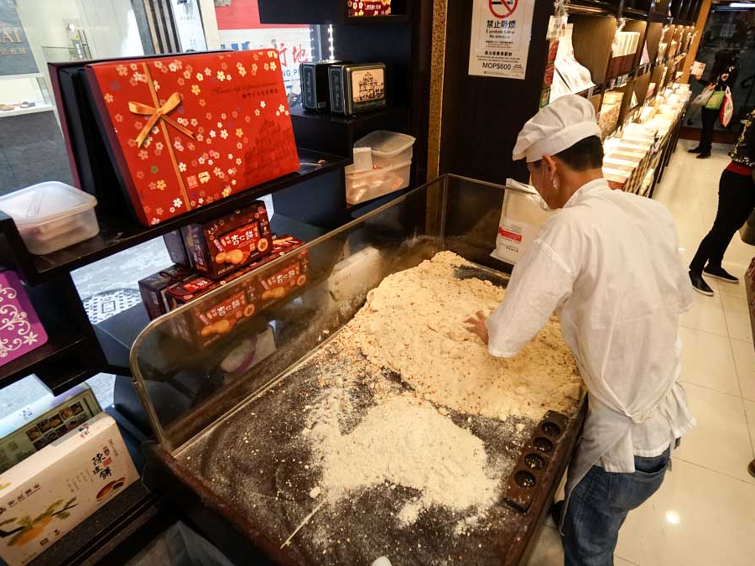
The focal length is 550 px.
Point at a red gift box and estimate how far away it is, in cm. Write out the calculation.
Pixel: (194, 126)
Endpoints: (105, 132), (290, 122)
Span in pixels = √((290 − 105)² + (132 − 122)²) = 185 px
Actual span ≈ 35.8 cm
Depth = focal length × actual span / span in pixels = 550 × 35.8 / 185 = 106.4 cm
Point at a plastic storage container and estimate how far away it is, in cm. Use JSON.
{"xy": [49, 215], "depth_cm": 91.3}
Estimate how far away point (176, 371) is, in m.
1.123
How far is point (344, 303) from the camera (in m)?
1.568
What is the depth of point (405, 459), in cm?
110.7
